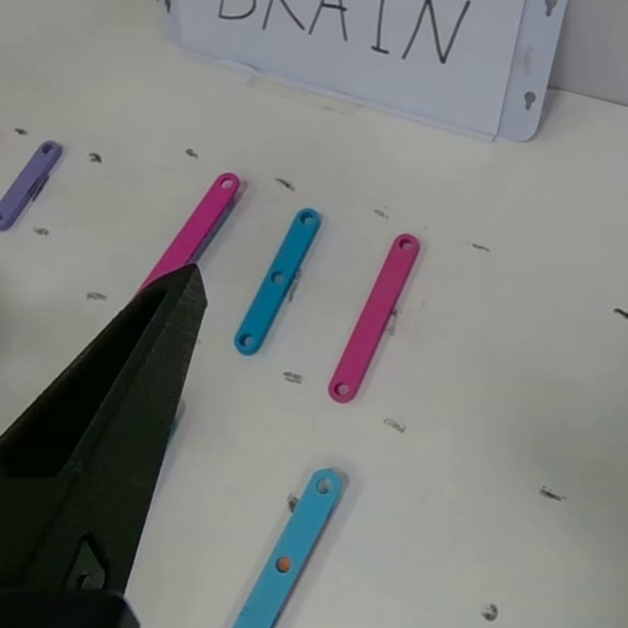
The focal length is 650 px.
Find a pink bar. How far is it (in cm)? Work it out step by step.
Pixel: (365, 338)
Opposite edges: (337, 400), (411, 235)
Size in pixels = sqrt((411 - 337)^2 + (400 - 235)^2) = 181 px
Real size: about 12.8 cm
Depth = focal length * real size / size in pixels = 650 * 12.8 / 181 = 46.0 cm
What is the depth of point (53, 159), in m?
0.54
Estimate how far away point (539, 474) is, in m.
0.39
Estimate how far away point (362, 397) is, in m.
0.43
